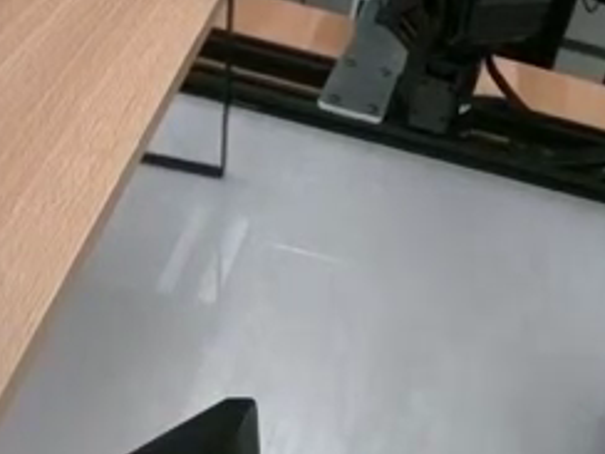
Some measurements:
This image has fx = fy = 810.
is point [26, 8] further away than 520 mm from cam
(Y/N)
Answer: N
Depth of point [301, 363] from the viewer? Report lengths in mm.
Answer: 461 mm
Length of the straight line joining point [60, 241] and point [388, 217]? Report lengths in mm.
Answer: 296 mm
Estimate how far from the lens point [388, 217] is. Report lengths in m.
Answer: 0.559 m
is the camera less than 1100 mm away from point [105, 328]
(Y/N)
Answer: Y
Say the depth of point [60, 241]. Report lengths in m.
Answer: 0.303 m
